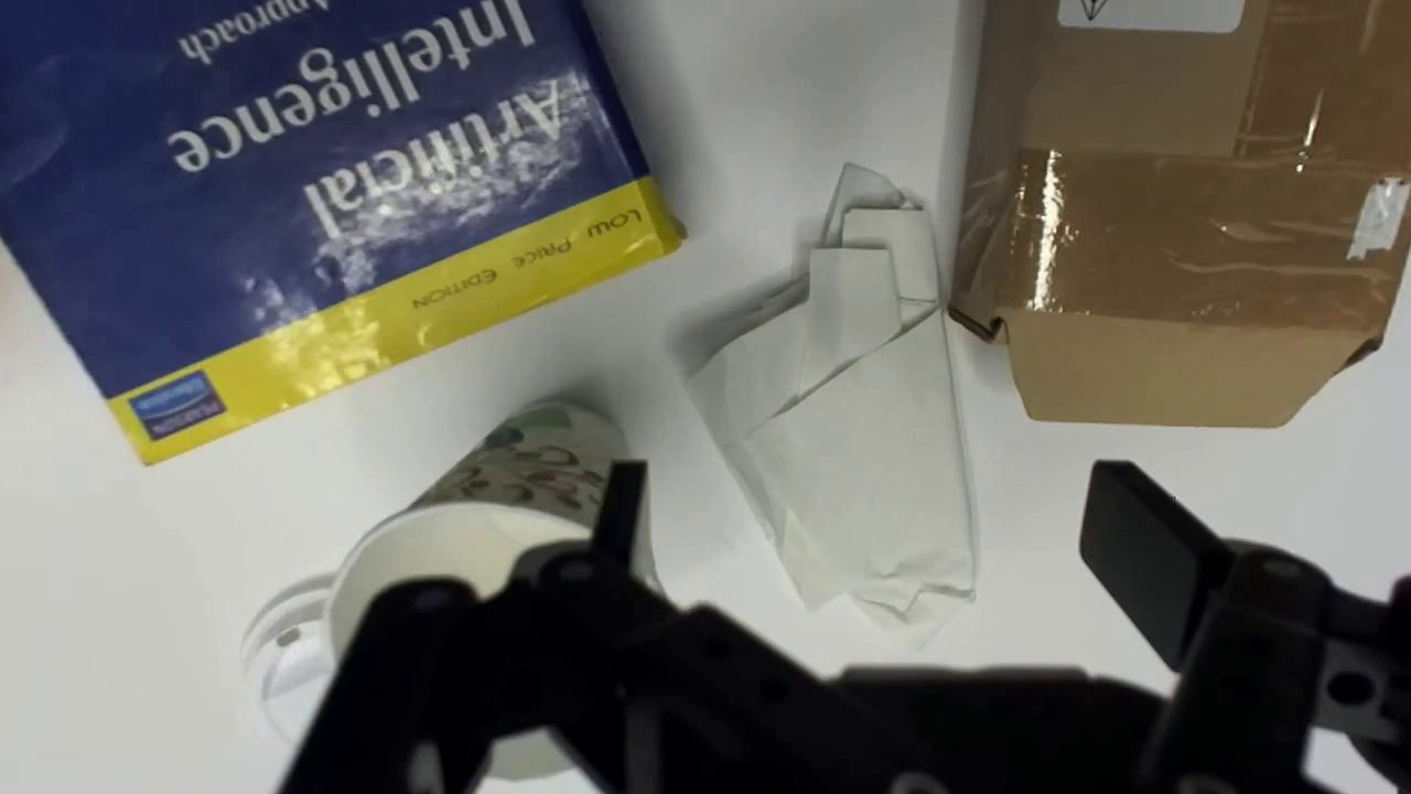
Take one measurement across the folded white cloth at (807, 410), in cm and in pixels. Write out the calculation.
Physical span ≈ 9.7 cm
Endpoints: (708, 425), (953, 390)
Span in the image = √((953 - 708)² + (425 - 390)²) = 247 px
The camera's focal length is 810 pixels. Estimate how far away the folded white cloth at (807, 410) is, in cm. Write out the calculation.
Distance = focal length × physical span / span in the image = 810 × 9.7 / 247 = 31.8 cm
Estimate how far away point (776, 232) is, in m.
0.295
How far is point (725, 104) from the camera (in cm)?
28.0
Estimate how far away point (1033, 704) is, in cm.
9.1
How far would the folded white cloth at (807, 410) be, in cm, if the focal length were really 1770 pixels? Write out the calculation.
Distance = focal length × physical span / span in the image = 1770 × 9.7 / 247 = 69.5 cm
